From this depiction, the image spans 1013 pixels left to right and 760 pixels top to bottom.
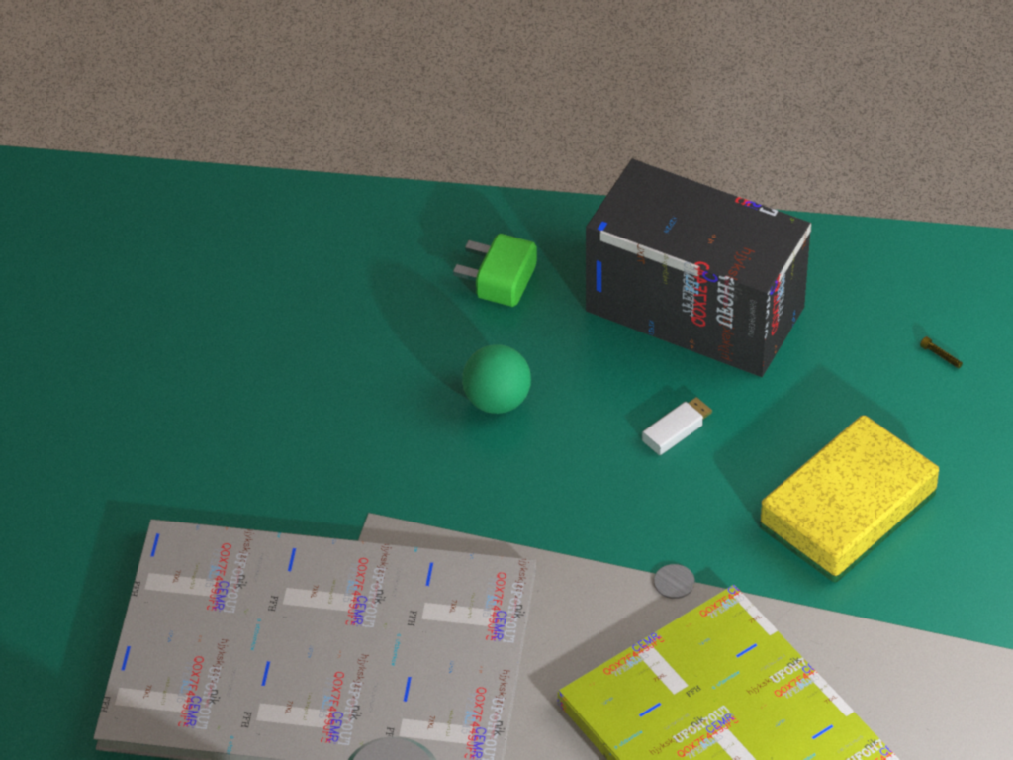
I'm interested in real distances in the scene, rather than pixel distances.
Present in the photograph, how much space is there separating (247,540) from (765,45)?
56.05 inches

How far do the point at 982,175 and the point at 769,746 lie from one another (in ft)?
4.51

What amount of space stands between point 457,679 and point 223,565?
0.539 feet

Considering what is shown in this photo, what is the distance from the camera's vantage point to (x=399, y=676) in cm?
199.9

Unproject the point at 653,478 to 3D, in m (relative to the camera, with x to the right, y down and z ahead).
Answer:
(0.090, 0.060, 2.106)

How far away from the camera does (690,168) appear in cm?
325.5

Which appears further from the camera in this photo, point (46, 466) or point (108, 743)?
point (46, 466)

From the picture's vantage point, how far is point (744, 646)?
200.8cm

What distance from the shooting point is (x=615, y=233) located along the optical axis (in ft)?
6.97

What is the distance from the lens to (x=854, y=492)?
206.2 centimetres

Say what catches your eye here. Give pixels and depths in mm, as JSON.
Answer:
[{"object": "plug", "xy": [501, 268], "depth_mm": 2185}]

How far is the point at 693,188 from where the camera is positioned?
7.051ft

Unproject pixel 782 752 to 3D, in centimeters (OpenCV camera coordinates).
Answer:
(15.8, 21.3, 196.0)

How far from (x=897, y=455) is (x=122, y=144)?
1.38 metres

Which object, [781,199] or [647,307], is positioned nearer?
[647,307]

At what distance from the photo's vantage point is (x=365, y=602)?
80.05 inches

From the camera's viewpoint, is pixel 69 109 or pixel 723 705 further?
pixel 69 109

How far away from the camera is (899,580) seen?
2053mm
